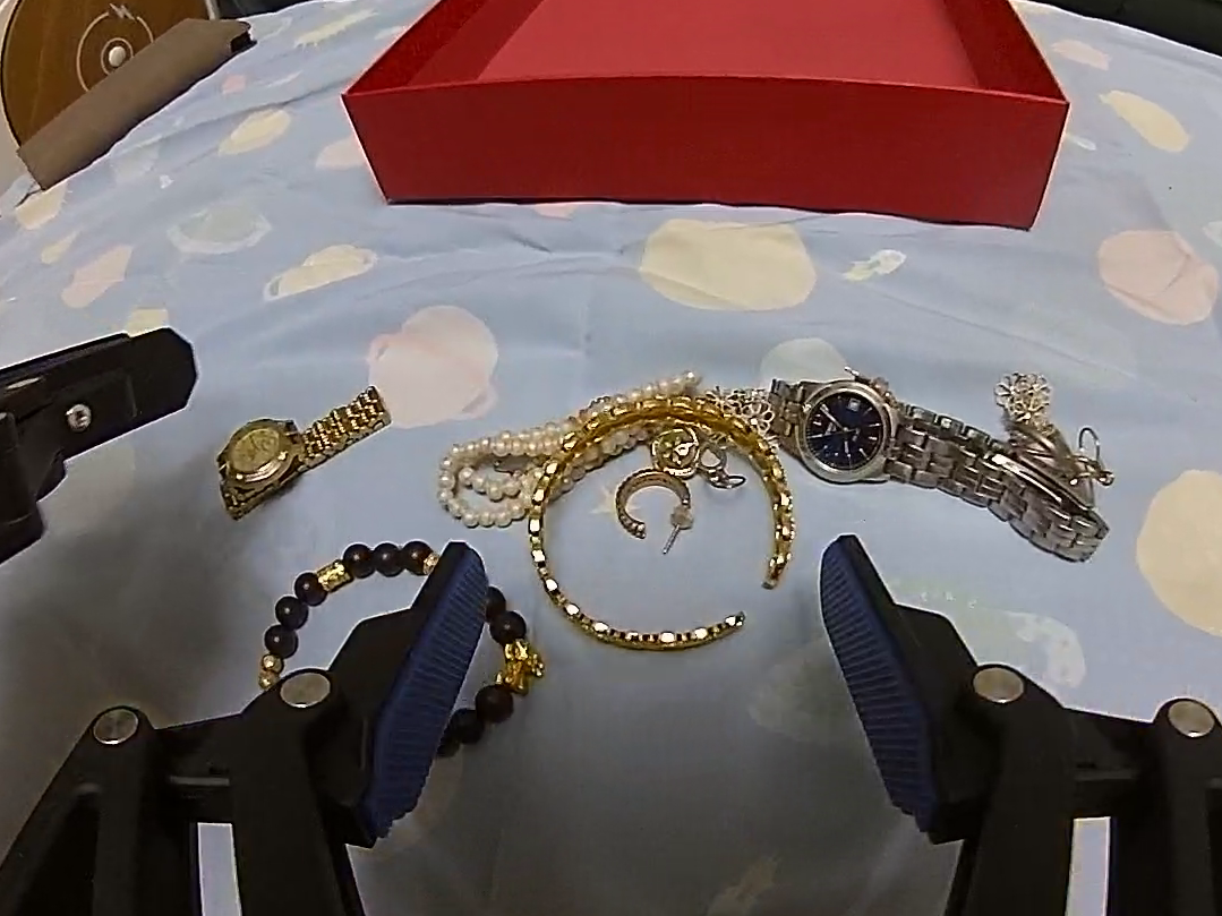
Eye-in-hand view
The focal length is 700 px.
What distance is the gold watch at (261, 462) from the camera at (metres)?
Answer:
0.167
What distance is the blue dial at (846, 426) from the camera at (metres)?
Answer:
0.159
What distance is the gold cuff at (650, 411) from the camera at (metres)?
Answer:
0.169
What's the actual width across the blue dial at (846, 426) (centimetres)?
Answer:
1.9
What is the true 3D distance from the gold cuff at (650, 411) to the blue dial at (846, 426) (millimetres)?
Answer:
47
